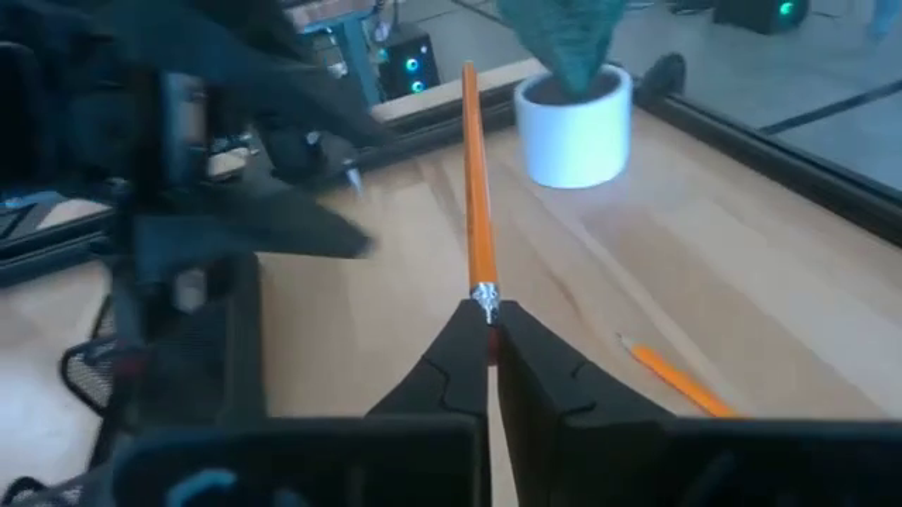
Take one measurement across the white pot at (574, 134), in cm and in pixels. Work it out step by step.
Actual span: about 9.0 cm
Edge pixels: (520, 136), (629, 121)
Span in pixels = sqrt((629 - 520)^2 + (136 - 121)^2) = 110 px
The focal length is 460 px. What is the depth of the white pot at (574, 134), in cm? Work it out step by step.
Distance = focal length * actual span / span in pixels = 460 * 9.0 / 110 = 37.6 cm
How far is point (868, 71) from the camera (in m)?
2.129
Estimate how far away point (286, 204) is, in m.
0.165
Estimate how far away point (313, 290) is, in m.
0.364
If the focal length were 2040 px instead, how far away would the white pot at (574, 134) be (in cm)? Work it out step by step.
Distance = focal length * actual span / span in pixels = 2040 * 9.0 / 110 = 166.9 cm
